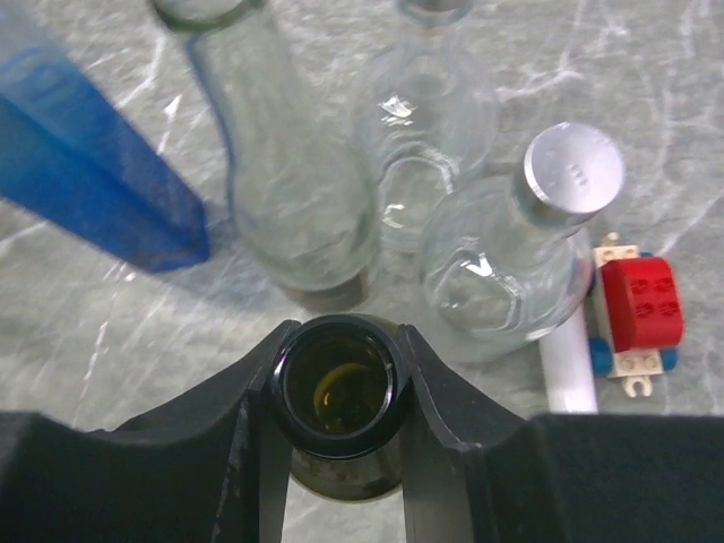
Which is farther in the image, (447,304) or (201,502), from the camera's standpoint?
(447,304)

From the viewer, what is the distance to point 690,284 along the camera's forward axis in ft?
1.26

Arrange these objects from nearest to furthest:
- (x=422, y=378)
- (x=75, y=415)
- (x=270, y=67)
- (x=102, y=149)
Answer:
(x=422, y=378), (x=270, y=67), (x=102, y=149), (x=75, y=415)

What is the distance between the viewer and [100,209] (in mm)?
285

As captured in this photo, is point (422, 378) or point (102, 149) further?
point (102, 149)

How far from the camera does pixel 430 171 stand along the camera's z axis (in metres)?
0.30

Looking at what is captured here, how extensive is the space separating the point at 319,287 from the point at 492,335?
101 millimetres

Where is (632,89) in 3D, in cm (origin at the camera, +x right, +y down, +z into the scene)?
(24.1, -16.2, 43.1)

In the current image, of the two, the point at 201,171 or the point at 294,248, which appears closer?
the point at 294,248

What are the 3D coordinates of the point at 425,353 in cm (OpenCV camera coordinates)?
(1.5, 1.9, 11.3)

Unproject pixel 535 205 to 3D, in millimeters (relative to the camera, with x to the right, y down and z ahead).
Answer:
(58, -22, 163)

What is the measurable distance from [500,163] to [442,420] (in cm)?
38.0

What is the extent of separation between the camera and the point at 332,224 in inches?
9.16

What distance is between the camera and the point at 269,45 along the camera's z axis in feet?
0.45

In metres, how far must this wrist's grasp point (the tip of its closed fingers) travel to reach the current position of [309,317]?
0.25

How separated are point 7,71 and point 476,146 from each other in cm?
23.5

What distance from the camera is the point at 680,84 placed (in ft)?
1.41

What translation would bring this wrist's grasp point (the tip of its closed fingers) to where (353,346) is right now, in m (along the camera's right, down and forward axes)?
(0.003, -0.003, -0.051)

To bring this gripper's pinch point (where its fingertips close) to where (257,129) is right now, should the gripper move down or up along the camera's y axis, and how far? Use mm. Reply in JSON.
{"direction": "up", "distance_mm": 67}

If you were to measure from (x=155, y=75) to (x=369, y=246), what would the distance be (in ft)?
1.07

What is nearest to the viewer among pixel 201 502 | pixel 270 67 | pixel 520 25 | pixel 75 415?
pixel 201 502

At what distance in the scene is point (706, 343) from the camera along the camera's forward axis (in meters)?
0.37

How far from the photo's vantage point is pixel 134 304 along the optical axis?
0.41 m

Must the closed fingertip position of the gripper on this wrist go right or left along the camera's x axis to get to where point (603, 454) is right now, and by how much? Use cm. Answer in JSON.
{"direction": "right", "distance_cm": 2.0}

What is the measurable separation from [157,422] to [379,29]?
46.6 centimetres

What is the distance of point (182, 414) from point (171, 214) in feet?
0.94

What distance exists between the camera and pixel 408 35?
210 millimetres
